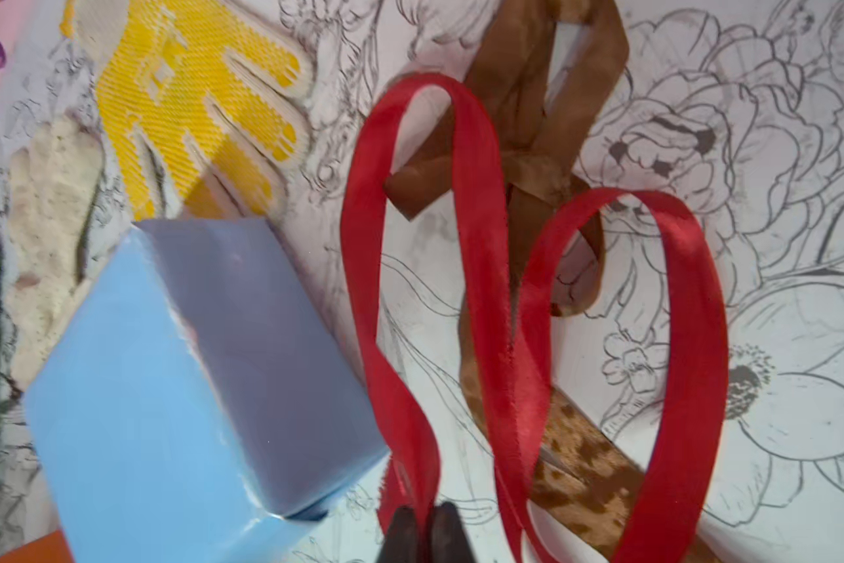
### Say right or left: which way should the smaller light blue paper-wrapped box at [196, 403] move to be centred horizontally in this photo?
Right

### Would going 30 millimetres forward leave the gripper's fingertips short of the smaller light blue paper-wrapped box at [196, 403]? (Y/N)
Y

